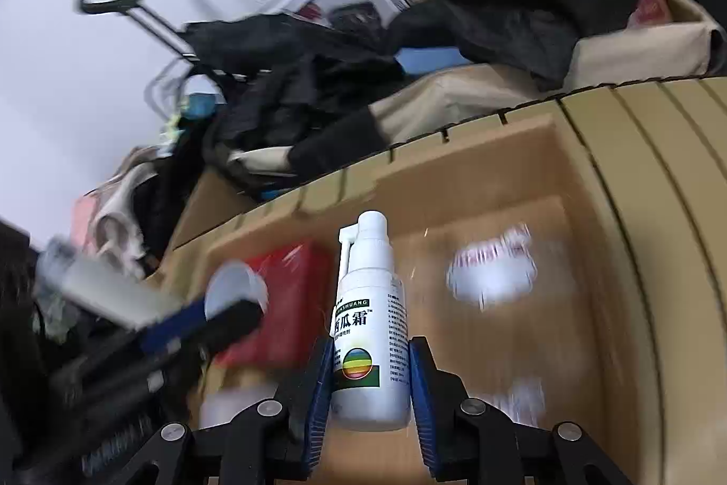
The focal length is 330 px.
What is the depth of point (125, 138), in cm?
92.1
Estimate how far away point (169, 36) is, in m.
0.446
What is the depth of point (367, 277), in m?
0.116
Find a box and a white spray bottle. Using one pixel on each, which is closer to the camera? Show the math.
Box: at (561, 166), depth ≈ 16.3 cm
White spray bottle: at (370, 326), depth ≈ 10.4 cm
Compare the depths: 10.4 < 16.3
Answer: white spray bottle
